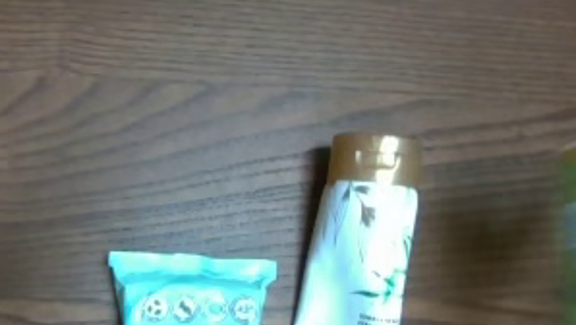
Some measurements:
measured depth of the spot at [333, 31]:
39 cm.
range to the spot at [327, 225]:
34 cm.
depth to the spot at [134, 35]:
35 cm.
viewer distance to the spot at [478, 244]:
39 cm.
